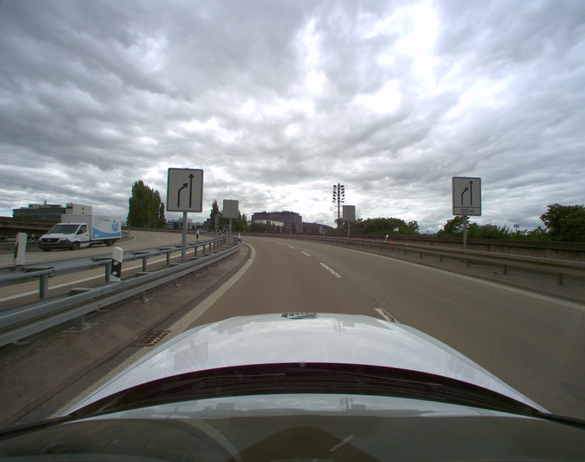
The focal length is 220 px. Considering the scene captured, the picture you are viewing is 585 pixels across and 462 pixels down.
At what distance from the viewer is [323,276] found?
23.7ft

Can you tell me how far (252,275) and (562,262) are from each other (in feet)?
26.8

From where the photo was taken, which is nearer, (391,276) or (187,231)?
(391,276)

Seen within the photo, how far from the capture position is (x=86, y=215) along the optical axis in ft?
63.4

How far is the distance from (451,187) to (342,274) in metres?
6.10

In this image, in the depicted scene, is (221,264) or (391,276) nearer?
(391,276)

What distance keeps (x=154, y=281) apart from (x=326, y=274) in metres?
5.04

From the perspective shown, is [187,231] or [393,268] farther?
[187,231]

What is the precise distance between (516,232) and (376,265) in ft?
184

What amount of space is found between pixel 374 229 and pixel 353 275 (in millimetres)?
36284

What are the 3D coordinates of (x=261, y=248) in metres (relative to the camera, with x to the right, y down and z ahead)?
(-3.22, 1.69, 19.74)

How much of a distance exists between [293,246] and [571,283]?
1662 cm

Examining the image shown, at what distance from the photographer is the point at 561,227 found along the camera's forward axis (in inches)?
1742

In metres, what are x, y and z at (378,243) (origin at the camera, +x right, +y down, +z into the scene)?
(5.35, 0.88, 14.33)

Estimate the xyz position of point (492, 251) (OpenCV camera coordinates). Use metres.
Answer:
(6.07, 0.67, 6.79)

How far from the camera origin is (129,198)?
74.2m

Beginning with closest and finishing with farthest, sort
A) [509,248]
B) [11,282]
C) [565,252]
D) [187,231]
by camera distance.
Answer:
1. [11,282]
2. [565,252]
3. [509,248]
4. [187,231]

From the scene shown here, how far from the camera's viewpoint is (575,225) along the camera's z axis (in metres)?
40.2

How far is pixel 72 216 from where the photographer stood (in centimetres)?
1917

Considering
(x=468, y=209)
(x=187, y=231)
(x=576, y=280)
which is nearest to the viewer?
(x=576, y=280)

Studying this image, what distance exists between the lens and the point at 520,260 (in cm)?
602

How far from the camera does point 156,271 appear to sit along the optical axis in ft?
14.7

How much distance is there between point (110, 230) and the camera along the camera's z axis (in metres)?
21.4
